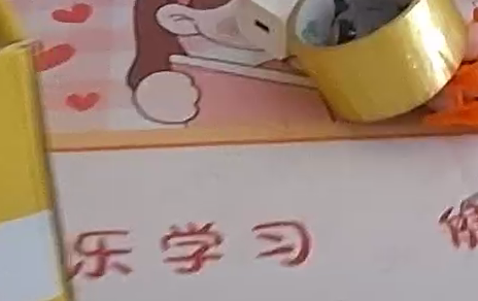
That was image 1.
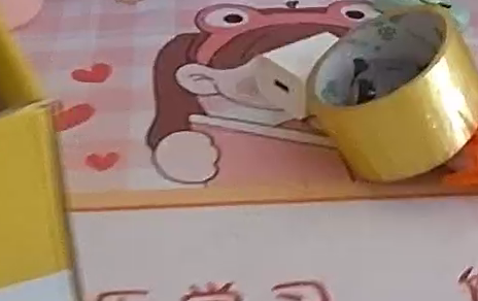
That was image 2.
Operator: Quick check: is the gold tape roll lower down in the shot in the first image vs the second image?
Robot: no
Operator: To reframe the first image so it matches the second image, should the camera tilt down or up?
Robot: up
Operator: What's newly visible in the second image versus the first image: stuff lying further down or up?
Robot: up
